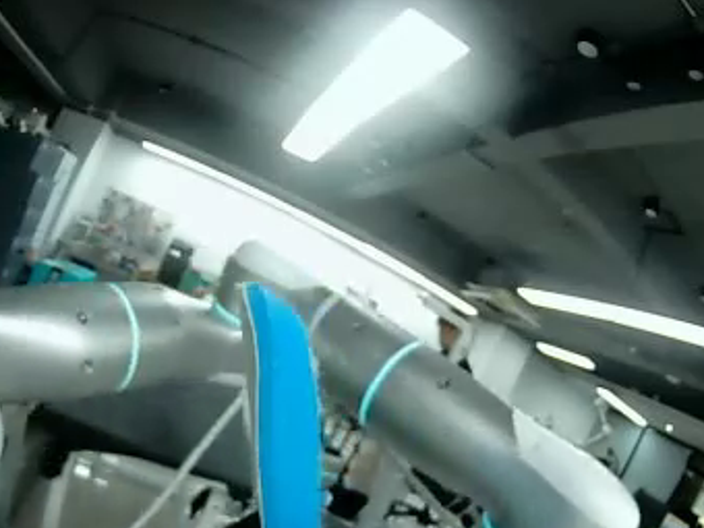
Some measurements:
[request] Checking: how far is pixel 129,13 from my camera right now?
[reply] 334.2 cm
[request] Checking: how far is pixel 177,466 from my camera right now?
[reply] 113.7 cm
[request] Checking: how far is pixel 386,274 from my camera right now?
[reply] 545.1 cm
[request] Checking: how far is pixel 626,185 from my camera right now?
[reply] 274.3 cm
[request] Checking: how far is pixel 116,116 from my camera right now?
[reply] 471.7 cm
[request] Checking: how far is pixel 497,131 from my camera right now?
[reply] 269.6 cm
